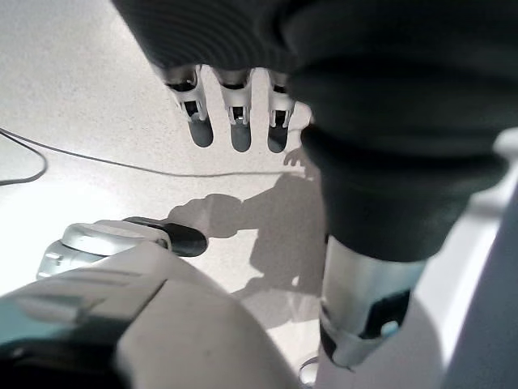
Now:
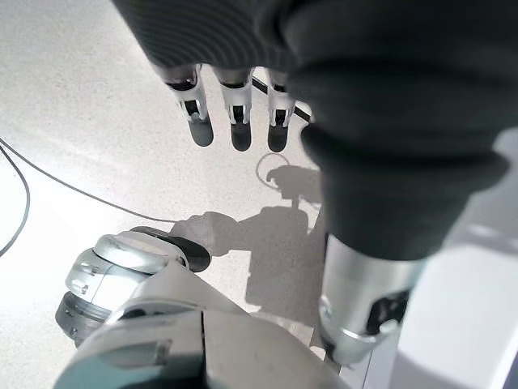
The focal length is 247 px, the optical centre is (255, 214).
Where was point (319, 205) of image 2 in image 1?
hidden
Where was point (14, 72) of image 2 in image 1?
out of view
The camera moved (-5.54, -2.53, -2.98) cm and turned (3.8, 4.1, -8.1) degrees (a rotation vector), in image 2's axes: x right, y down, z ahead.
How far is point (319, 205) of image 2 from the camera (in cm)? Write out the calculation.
In image 1: hidden, so can't triangulate
Depth ≈ 74.4 cm
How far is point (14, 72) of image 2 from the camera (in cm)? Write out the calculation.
In image 1: out of view, so can't triangulate
Depth ≈ 50.9 cm
